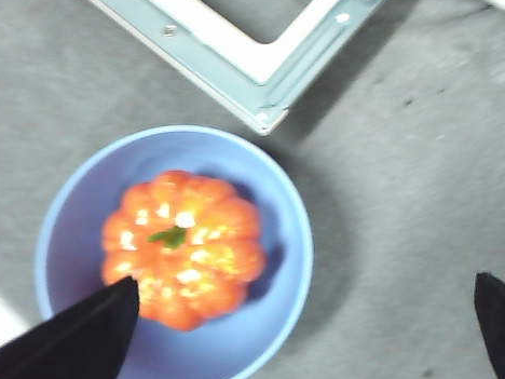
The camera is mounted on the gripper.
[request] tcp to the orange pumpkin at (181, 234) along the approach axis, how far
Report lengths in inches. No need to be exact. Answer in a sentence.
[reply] The fingertips would come level with the orange pumpkin at (181, 234) after a forward move of 4 in.
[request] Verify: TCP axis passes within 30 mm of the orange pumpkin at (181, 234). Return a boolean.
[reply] False
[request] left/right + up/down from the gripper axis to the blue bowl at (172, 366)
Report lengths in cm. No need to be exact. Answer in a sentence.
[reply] In the gripper's own frame, pointing the fingers straight at the blue bowl at (172, 366) calls for a shift of 7 cm to the left and 11 cm down.
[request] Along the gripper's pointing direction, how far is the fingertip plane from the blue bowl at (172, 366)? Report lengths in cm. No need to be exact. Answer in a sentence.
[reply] To be level with the blue bowl at (172, 366), the gripper must still advance 10 cm.
